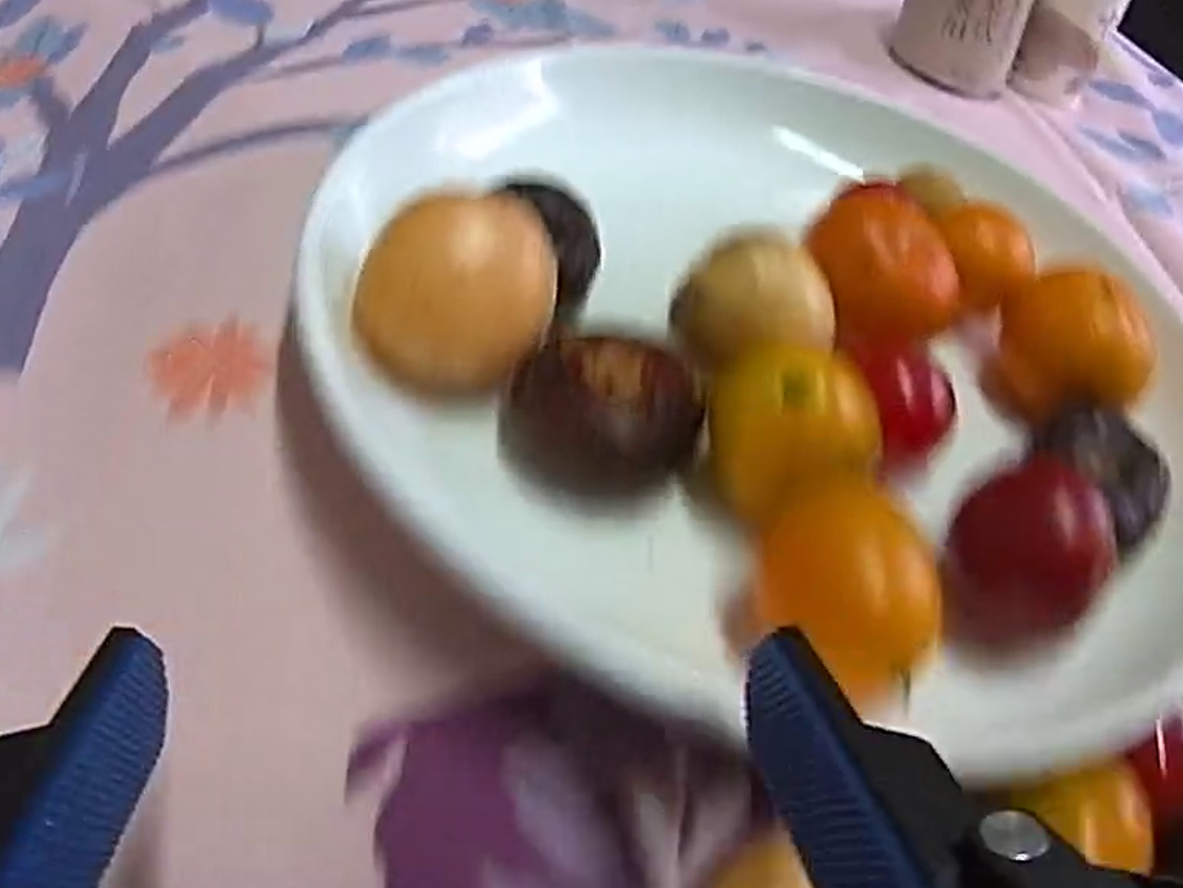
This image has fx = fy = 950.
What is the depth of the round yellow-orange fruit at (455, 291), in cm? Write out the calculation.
Physical size ≈ 4.1 cm
Edge pixels: (382, 229), (528, 354)
Size in the image = √((528 − 382)² + (354 − 229)²) = 192 px
Depth = focal length × physical size ÷ size in the image = 950 × 4.1 ÷ 192 = 20.3 cm
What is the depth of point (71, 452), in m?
0.207
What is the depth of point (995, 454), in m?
0.219
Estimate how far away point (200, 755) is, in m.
0.160
